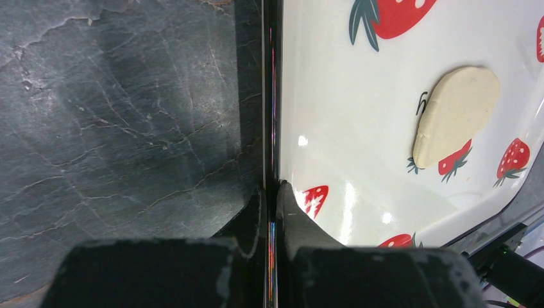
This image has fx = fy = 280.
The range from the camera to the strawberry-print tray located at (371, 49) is 15 centimetres.
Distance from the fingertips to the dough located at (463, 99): 17 centimetres.
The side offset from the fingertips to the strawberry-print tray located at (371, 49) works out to 5 centimetres right.
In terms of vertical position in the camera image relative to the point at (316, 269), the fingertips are further up.
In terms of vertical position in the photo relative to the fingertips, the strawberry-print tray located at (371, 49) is further up.
